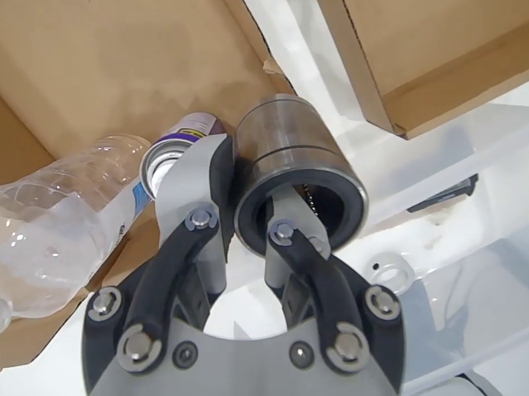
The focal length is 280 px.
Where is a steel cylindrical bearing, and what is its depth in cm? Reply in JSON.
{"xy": [296, 160], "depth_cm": 11.0}
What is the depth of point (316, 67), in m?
0.227
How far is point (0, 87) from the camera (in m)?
0.219
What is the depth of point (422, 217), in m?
0.276
